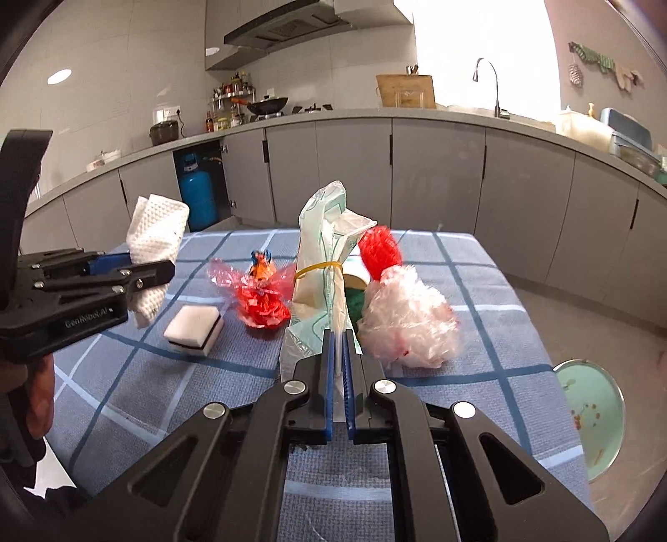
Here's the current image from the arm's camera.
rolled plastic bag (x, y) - (323, 267)
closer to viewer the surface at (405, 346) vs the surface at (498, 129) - the surface at (405, 346)
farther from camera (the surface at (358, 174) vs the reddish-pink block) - reddish-pink block not visible
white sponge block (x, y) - (193, 329)
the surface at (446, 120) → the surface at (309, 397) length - 115 centimetres
